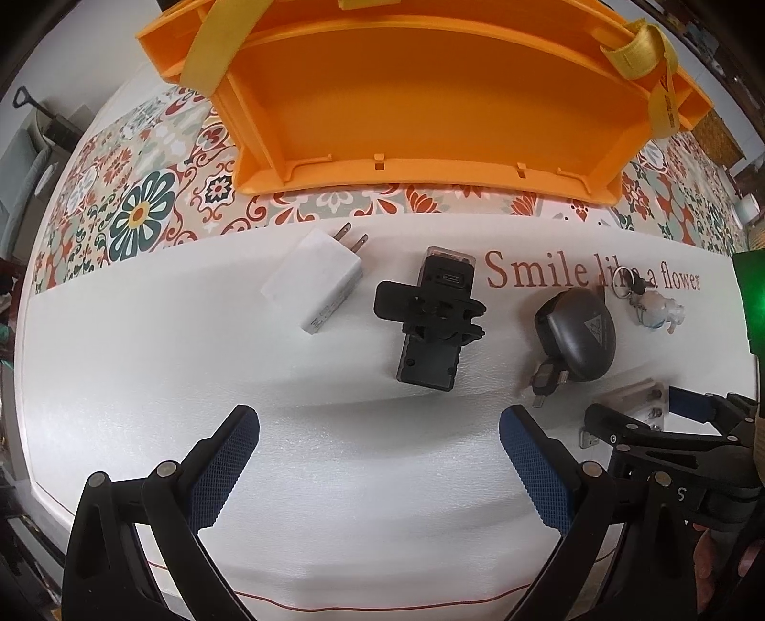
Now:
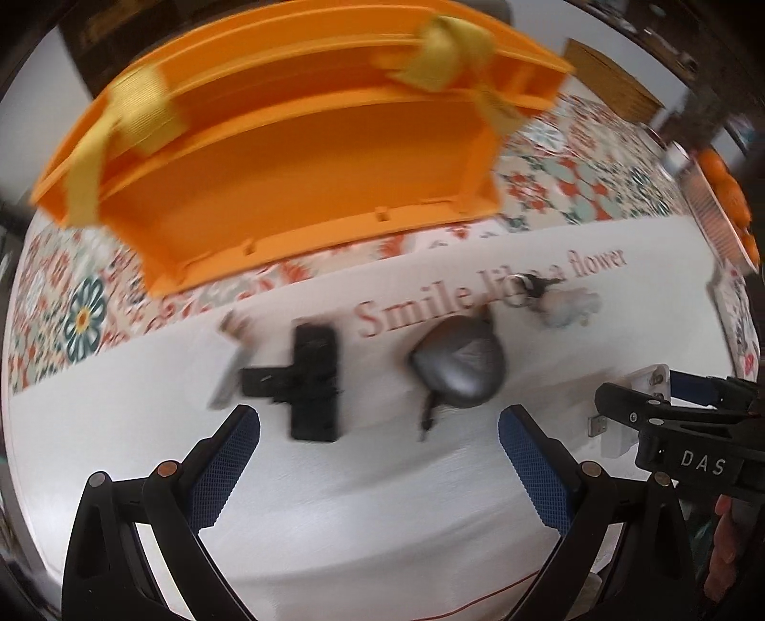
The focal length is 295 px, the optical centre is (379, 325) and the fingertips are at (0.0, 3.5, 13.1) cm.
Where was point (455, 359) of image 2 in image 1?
[585, 328]
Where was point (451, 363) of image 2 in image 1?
[577, 332]
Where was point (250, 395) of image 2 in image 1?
[379, 315]
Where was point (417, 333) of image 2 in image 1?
[542, 295]
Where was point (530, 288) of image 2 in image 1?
[633, 284]
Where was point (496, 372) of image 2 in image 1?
[609, 352]
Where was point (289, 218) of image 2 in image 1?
[434, 144]
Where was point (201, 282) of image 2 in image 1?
[311, 187]
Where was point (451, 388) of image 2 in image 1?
[574, 357]
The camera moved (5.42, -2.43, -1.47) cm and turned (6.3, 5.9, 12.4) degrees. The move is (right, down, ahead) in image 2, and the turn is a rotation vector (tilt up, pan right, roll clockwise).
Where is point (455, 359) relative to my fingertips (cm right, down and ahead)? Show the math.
In image 1: (585, 328)
Lens distortion: too large to triangulate
Depth ≈ 15.5 cm
Right of the camera ≈ 4.1 cm
Down from the camera ≈ 1.9 cm
From the fingertips = (right, down, depth) - fingertips = (4.1, 1.9, 15.5) - (0.0, 3.5, 13.1) = (4.1, -1.6, 2.4) cm
Is that point where the fingertips would close? no
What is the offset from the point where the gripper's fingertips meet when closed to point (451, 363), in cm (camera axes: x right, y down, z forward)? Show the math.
In image 1: (577, 332)
Lens distortion: too large to triangulate
Depth ≈ 15.5 cm
Right of the camera ≈ 3.9 cm
Down from the camera ≈ 2.1 cm
From the fingertips = (right, down, depth) - fingertips = (3.9, 2.1, 15.5) - (0.0, 3.5, 13.1) = (3.9, -1.4, 2.4) cm
Is that point where the fingertips would close? no
